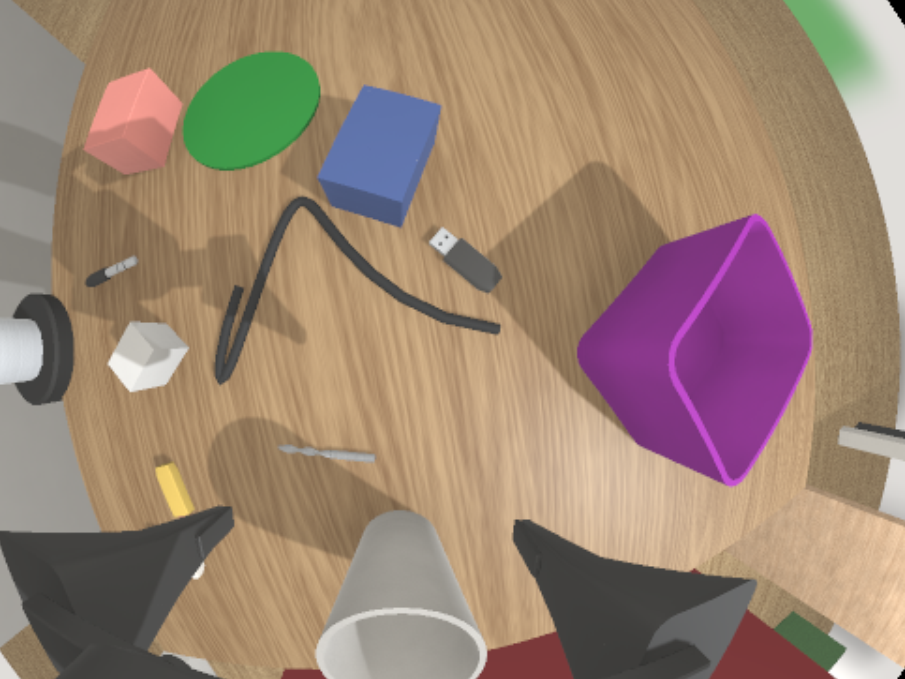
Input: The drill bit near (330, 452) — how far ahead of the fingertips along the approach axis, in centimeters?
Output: 10.5 centimeters
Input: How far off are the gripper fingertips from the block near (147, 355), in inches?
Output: 6.1 inches
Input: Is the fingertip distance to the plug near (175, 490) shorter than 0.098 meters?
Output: No
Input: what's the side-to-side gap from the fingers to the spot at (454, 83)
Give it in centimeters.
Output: Right: 4.3 centimeters
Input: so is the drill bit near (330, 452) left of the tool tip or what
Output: Yes
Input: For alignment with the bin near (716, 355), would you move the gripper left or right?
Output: Right
